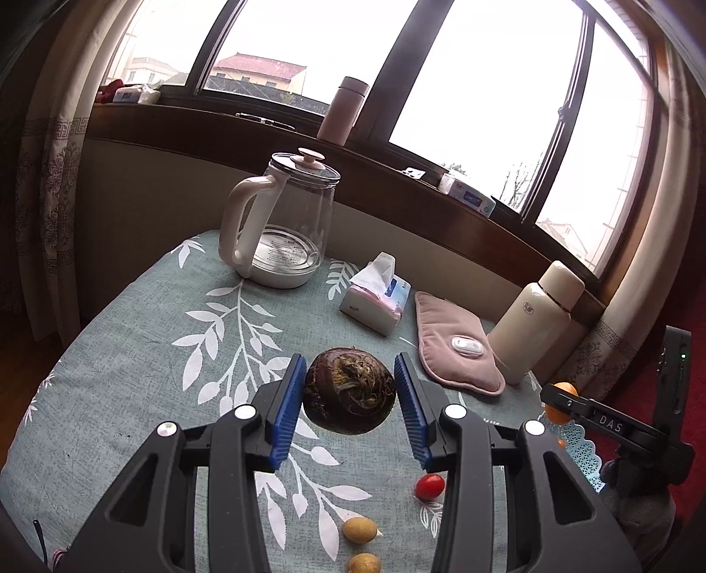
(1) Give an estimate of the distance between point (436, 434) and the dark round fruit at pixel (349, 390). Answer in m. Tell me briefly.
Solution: Roughly 0.042 metres in a straight line.
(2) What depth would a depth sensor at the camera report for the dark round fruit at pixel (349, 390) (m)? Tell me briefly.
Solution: Roughly 0.103 metres from the viewpoint.
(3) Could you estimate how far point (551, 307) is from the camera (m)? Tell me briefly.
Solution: Roughly 0.389 metres.
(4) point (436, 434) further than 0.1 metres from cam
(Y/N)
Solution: N
